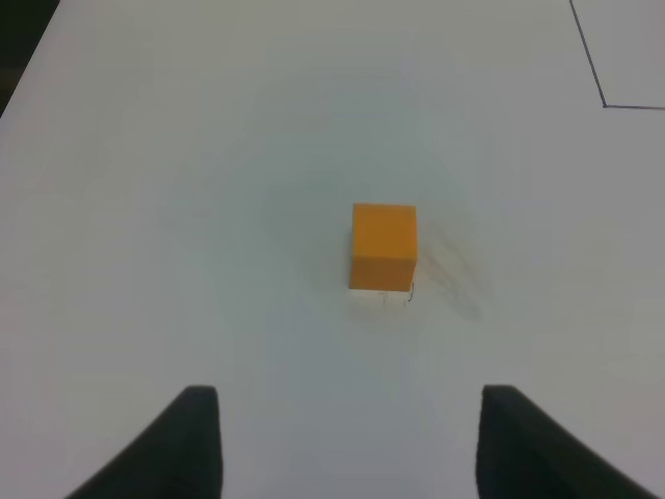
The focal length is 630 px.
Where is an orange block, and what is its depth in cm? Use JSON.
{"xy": [384, 248], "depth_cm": 36.2}
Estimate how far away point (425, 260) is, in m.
0.408
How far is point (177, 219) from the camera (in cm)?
42.0
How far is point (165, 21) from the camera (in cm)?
52.4
